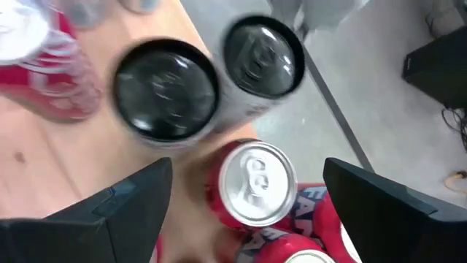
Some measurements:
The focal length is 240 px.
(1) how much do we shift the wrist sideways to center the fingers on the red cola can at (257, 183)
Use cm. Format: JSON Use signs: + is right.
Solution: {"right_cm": 0.6}
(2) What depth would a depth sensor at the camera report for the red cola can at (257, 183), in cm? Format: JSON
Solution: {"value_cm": 15.6}
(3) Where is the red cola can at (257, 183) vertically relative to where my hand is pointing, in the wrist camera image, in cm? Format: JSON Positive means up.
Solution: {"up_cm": -3.2}
